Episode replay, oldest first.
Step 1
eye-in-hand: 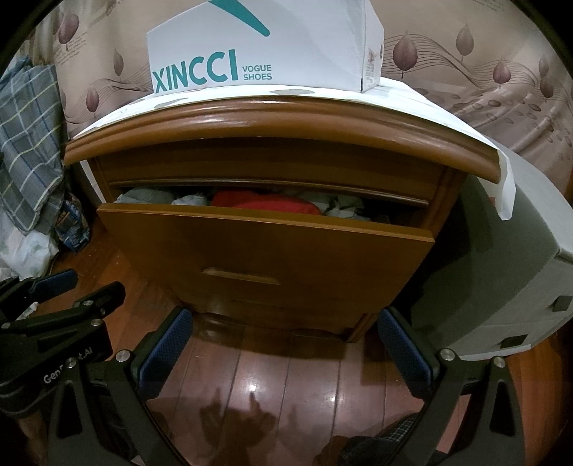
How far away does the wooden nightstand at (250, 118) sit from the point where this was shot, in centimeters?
around 13 cm

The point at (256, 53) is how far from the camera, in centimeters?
around 15 cm

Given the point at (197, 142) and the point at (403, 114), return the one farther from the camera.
the point at (197, 142)

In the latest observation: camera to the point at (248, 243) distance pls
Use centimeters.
around 21 cm

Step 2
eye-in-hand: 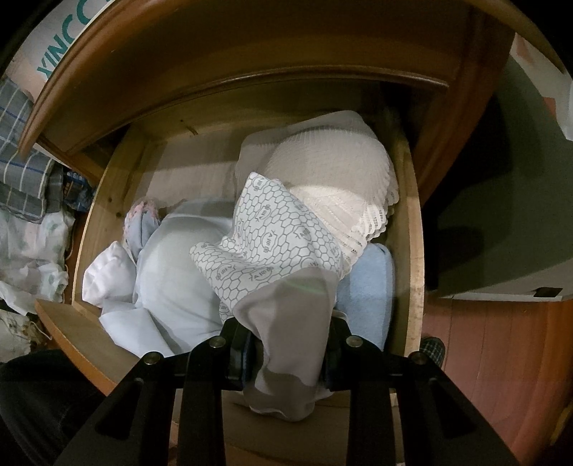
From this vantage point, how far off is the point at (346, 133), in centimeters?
around 16 cm

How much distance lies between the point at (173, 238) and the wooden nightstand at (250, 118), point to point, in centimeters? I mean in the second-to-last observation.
around 16 cm

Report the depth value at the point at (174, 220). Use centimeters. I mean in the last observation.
around 20 cm

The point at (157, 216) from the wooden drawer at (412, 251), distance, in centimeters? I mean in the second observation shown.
around 24 cm

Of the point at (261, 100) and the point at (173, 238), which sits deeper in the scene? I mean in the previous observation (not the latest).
the point at (173, 238)

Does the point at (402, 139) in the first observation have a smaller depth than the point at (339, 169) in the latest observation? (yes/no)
yes

